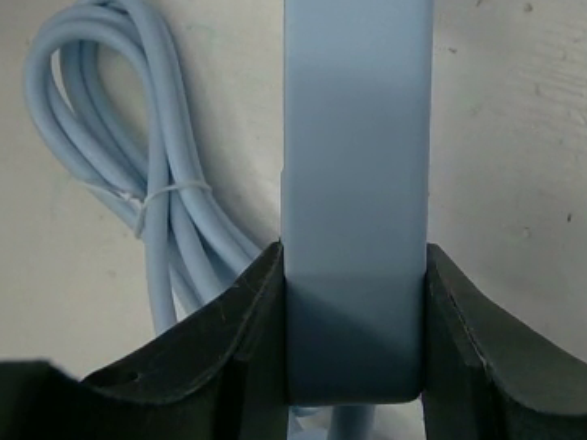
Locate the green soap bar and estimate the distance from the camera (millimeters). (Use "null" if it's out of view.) null
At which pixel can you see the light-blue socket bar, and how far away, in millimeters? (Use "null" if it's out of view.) column 359, row 26, 109 mm
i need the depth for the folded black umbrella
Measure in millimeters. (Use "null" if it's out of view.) null
